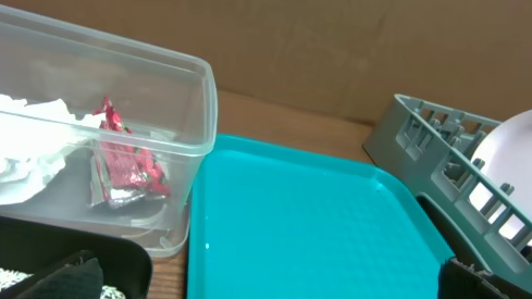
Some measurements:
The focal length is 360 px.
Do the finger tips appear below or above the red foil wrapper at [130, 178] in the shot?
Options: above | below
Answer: below
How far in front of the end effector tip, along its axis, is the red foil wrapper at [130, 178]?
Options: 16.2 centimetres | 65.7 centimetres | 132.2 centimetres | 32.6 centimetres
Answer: 16.2 centimetres
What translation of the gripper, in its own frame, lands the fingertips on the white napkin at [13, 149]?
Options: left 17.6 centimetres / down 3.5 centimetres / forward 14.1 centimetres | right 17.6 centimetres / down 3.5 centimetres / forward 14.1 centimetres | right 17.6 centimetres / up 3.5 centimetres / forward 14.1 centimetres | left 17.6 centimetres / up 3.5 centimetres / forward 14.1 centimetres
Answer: left 17.6 centimetres / down 3.5 centimetres / forward 14.1 centimetres
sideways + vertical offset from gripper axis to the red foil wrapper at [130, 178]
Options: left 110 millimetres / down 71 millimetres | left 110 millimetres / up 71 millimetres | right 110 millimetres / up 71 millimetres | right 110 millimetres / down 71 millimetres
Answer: left 110 millimetres / down 71 millimetres
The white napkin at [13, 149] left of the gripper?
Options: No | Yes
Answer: Yes
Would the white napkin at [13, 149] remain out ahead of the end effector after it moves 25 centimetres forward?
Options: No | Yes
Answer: No
